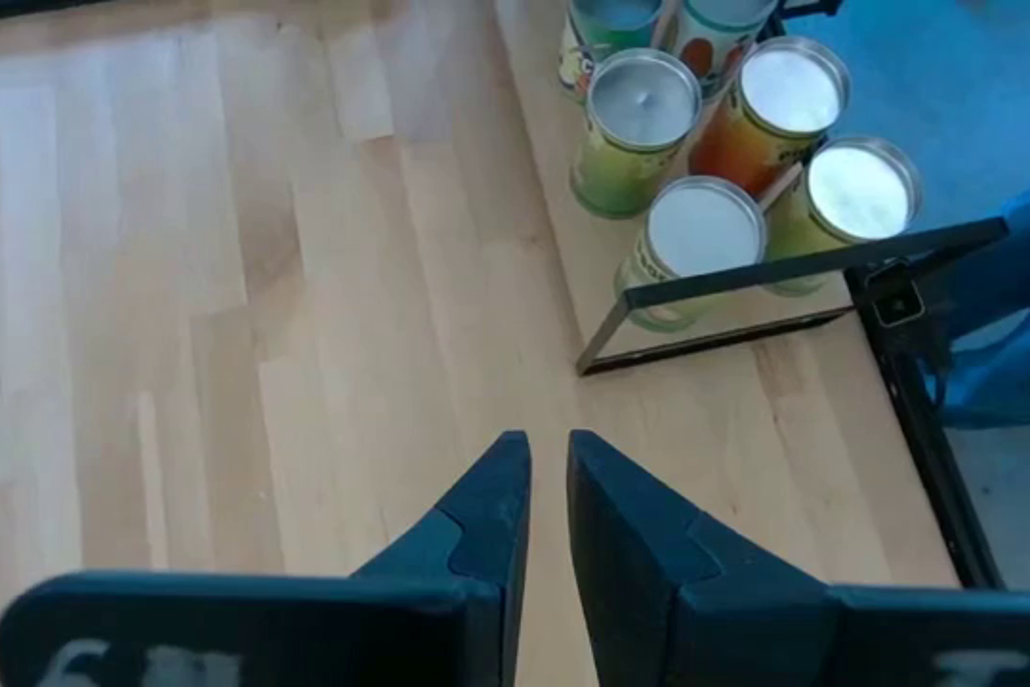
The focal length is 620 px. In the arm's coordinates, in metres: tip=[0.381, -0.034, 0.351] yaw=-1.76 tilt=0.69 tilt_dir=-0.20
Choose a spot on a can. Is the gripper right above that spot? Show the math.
Can: pixel (641, 104)
Spot straight below the gripper: (500, 540)
Error right in the picture: about 0.084 m
Error up in the picture: about 0.245 m
Picture right, in the arm's axes = (cos(yaw), sin(yaw)) = (cos(-1.76), sin(-1.76)) = (-0.188, -0.982)
Picture up, in the arm's axes = (-sin(yaw), cos(yaw)) = (0.982, -0.188)
Move = error right * picture right + error up * picture up = 0.084 * (-0.188, -0.982) + 0.245 * (0.982, -0.188) = (0.225, -0.129) m
New position = tip + move = (0.381, -0.034) + (0.225, -0.129) = (0.606, -0.163) m
Distance to move = sqrt(0.225^2 + (-0.129)^2) = 0.259 m
Lined up (within 0.02 m)? 0.259 >= 0.02, so no
